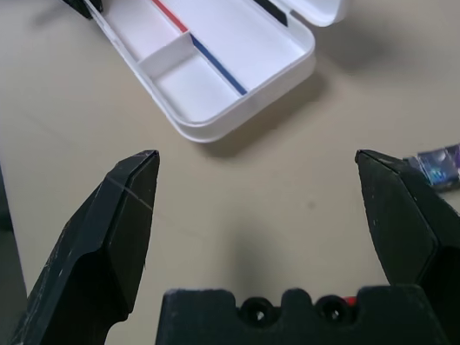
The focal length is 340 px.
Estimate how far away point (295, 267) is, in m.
0.140
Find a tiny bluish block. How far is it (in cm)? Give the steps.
Position in the image: (450, 164)
Endpoints: (440, 148), (453, 186)
Span in pixels = sqrt((453 - 440)^2 + (186 - 148)^2) = 40 px
Real span ≈ 1.7 cm
Distance from the camera = focal length * real span / span in pixels = 340 * 1.7 / 40 = 14.4 cm
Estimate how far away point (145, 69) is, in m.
0.208
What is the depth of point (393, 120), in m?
0.164
